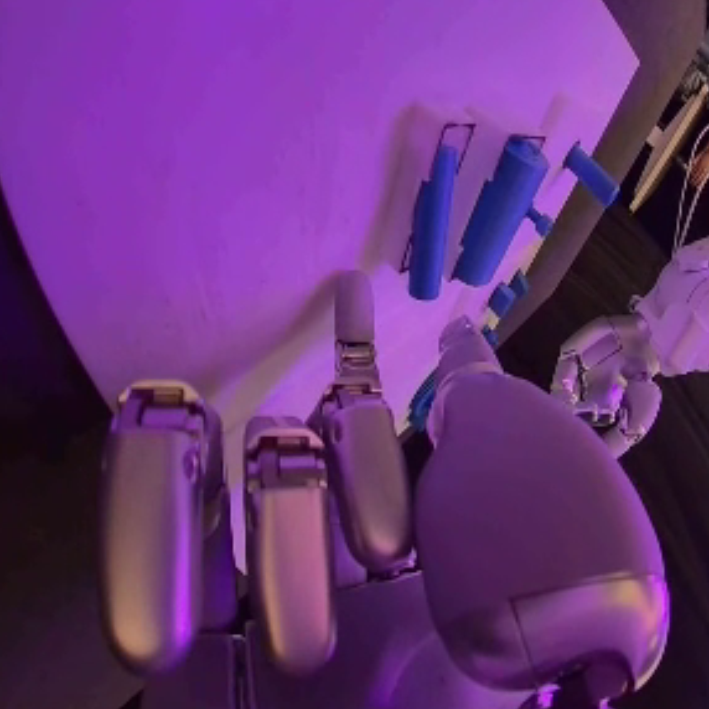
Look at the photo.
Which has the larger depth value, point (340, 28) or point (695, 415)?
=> point (695, 415)
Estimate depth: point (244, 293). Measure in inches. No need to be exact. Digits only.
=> 4
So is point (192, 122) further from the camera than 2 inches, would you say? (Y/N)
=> Y
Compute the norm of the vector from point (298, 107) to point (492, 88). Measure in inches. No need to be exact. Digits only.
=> 3
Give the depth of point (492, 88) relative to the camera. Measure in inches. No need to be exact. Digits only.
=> 5
